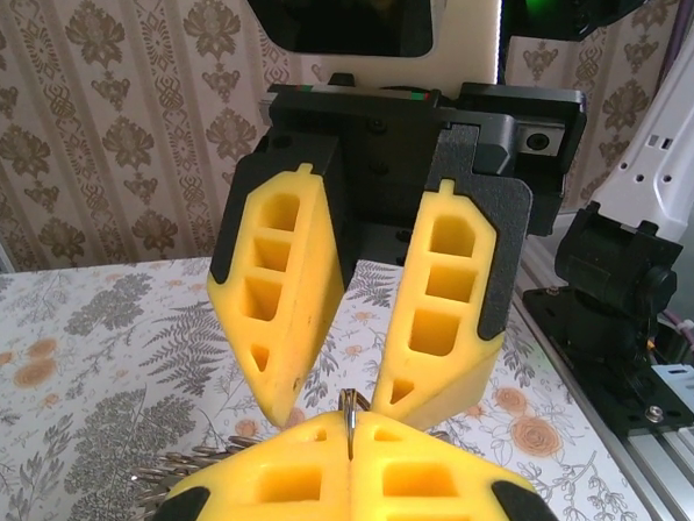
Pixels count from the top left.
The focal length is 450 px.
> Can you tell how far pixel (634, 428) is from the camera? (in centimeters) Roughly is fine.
In camera coordinates, pixel (634, 428) has a depth of 37 centimeters.
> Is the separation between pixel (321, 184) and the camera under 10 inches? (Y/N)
Y
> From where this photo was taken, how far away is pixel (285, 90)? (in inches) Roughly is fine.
In this image, the depth of pixel (285, 90) is roughly 6 inches.
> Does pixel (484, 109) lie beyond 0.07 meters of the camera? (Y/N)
Y
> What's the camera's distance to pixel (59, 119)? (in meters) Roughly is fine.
Seen from the camera, pixel (59, 119) lies at a depth of 0.59 meters.
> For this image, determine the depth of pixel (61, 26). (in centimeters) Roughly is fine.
Pixel (61, 26) sits 54 centimeters from the camera.
